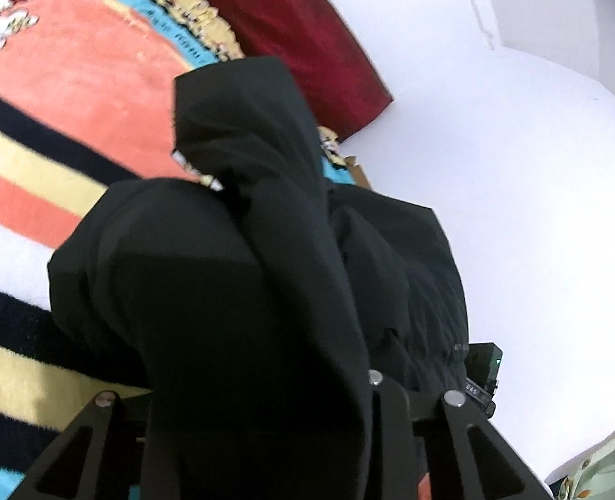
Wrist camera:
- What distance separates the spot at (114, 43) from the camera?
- 297 mm
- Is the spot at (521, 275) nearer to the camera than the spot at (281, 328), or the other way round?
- the spot at (281, 328)
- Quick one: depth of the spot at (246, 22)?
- 957 mm
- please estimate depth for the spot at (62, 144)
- 163 mm
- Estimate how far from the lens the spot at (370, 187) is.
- 1494 mm
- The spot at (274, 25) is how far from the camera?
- 1012 mm
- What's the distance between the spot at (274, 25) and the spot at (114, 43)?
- 1016 mm
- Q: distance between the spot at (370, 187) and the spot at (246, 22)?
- 1070 mm
